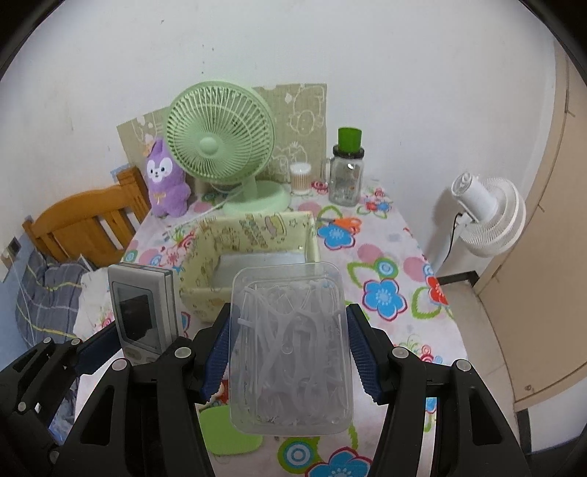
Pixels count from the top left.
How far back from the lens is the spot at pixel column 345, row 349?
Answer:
104 millimeters
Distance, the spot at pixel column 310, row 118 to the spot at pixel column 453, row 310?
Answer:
1257 millimeters
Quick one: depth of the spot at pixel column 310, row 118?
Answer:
505 millimeters
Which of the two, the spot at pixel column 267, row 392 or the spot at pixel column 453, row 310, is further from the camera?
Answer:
the spot at pixel column 453, row 310
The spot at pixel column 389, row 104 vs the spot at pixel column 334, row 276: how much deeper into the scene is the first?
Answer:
346 millimeters
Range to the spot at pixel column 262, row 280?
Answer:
122 millimeters
